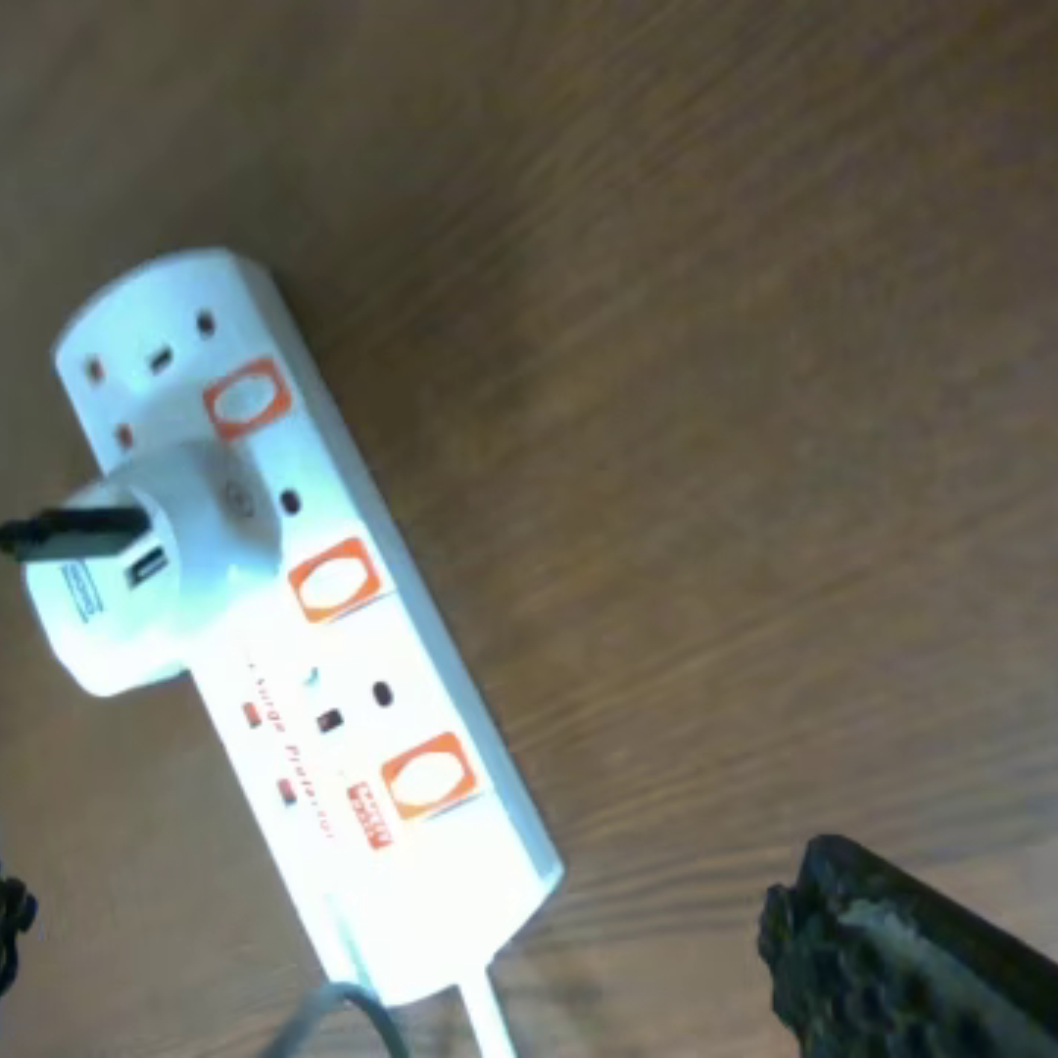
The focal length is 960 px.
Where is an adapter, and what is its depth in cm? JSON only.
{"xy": [127, 574], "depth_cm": 23.0}
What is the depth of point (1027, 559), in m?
0.199
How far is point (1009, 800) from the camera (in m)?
0.201
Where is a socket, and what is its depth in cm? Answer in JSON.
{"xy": [312, 662], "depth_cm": 24.6}
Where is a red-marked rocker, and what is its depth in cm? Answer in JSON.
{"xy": [327, 577], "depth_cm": 24.4}
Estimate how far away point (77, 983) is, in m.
0.324
